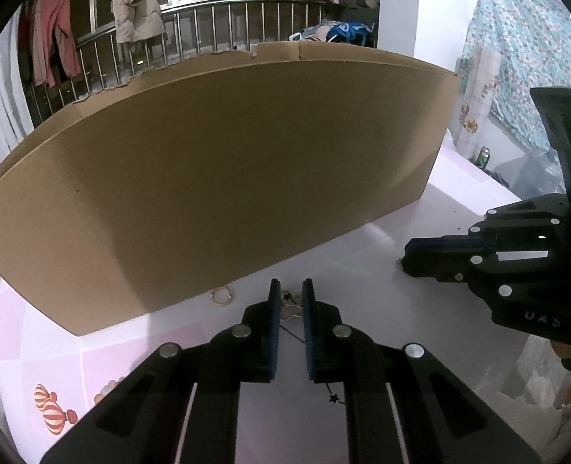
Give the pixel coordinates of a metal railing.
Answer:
(214, 23)

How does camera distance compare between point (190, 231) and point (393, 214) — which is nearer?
point (190, 231)

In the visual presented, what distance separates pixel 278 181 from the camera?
102mm

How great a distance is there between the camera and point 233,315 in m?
0.125

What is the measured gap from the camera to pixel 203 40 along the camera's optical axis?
1.459 m

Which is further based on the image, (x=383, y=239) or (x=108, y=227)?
(x=383, y=239)

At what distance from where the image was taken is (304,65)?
0.220 feet

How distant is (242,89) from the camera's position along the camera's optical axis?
0.217 ft

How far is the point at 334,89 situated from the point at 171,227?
88 mm

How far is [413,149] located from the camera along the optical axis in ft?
0.433

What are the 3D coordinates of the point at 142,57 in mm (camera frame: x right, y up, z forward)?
(-1238, 1477, 1303)

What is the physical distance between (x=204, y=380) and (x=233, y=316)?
0.069 meters

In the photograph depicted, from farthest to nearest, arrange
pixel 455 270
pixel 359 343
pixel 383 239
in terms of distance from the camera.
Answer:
pixel 383 239, pixel 455 270, pixel 359 343

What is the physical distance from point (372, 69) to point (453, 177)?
20.0 centimetres

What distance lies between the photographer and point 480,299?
4.56 inches

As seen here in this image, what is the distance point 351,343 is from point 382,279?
0.266 ft

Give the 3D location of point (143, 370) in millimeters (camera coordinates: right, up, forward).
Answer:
(-46, -44, 56)

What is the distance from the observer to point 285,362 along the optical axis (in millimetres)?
106
